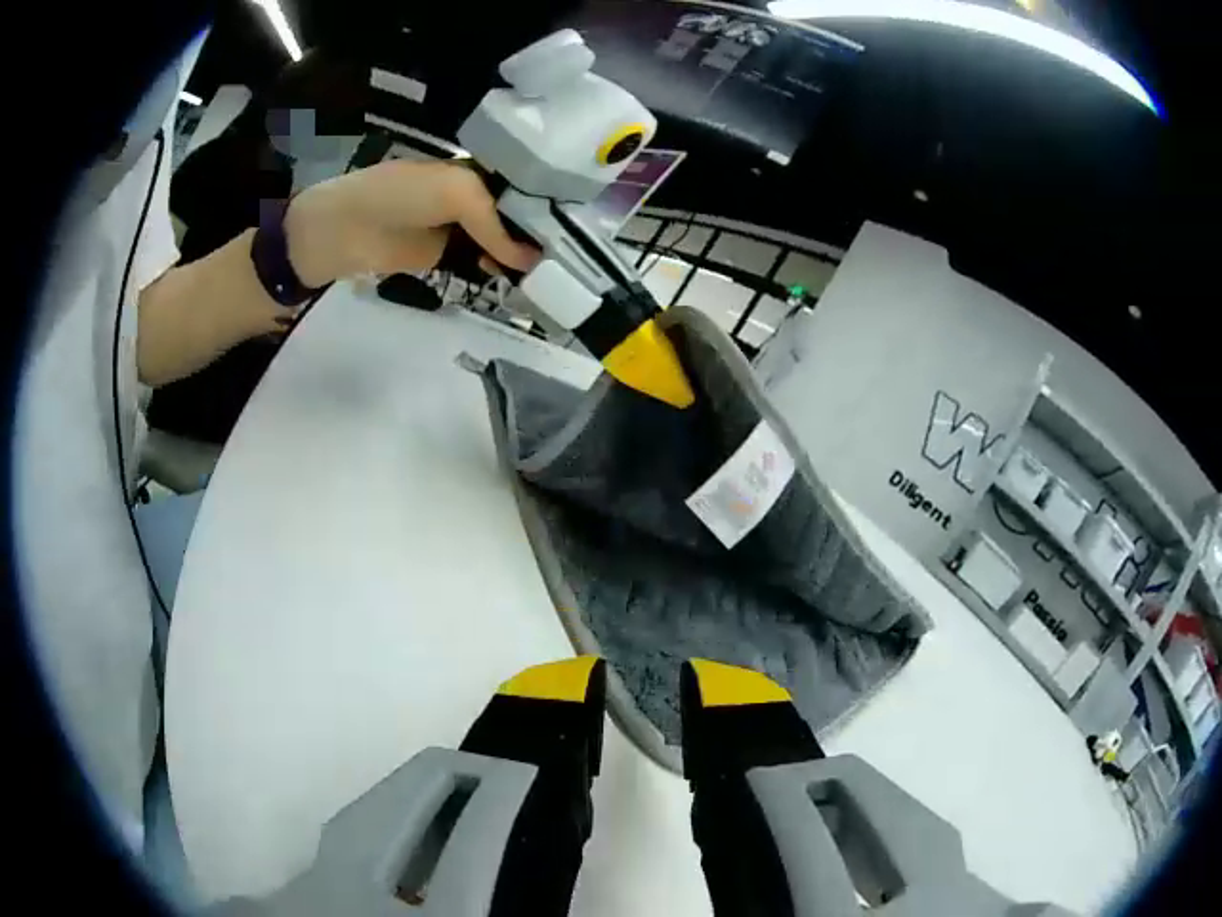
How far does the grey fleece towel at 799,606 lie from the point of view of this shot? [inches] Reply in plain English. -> It's about 9.4 inches away.
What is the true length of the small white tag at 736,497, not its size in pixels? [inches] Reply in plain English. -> Looks like 1.9 inches.
